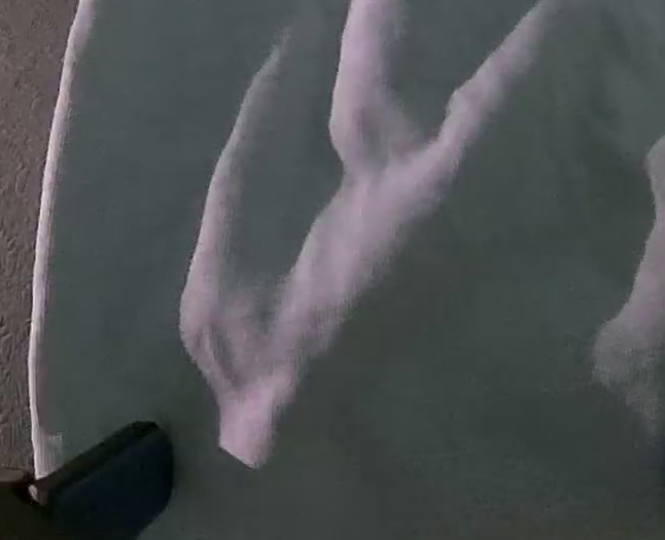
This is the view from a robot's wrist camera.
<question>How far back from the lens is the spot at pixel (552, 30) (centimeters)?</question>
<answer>It's about 15.1 cm away.</answer>
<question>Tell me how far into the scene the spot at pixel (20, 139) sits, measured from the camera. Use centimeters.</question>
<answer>Roughly 16.3 cm.</answer>
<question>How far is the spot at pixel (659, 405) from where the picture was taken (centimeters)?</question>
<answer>13.5 cm.</answer>
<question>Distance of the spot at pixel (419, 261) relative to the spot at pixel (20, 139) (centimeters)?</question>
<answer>That's roughly 9.5 cm.</answer>
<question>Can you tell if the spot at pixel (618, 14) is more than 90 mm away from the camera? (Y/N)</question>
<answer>Y.</answer>
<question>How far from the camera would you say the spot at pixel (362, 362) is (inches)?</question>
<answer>Depth: 5.5 in.</answer>
